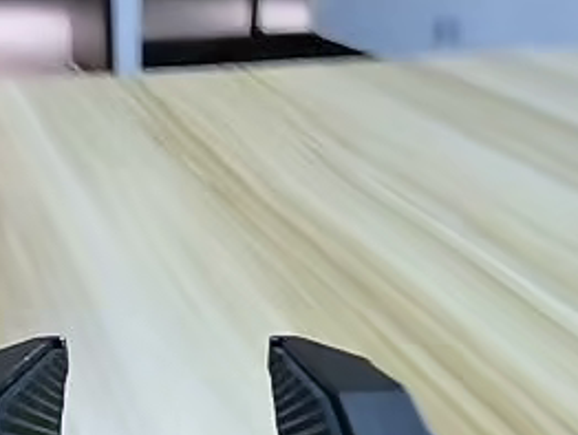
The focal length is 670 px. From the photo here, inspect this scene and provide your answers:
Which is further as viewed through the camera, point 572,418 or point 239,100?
point 239,100

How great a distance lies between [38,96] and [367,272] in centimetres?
39.1

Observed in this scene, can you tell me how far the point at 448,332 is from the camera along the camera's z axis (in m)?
0.353

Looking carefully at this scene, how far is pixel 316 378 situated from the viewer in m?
0.079

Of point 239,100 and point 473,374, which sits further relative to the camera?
point 239,100

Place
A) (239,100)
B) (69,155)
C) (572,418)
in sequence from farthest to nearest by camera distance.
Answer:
(239,100)
(69,155)
(572,418)

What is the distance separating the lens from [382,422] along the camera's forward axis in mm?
70

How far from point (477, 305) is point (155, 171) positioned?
0.814 feet

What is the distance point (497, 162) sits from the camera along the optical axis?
59.7cm

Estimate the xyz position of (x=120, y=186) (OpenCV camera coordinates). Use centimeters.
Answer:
(-11.9, -2.3, 47.0)

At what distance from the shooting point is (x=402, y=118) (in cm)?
68.2

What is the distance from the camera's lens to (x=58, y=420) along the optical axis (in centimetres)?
8.9

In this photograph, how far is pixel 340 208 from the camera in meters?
0.479

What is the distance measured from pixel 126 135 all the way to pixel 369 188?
0.202 metres

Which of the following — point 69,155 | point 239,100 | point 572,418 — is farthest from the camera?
point 239,100

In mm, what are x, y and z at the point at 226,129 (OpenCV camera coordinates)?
(-56, -76, 600)

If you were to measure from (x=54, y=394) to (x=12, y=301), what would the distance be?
0.260 meters

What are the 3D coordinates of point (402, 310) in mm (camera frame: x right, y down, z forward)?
(59, 50, 365)

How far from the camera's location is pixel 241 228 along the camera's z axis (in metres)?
0.431

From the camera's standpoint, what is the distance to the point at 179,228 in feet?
1.379

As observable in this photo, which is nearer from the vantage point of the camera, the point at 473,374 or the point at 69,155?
the point at 473,374

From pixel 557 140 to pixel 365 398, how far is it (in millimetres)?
638

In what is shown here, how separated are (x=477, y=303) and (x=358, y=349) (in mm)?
90
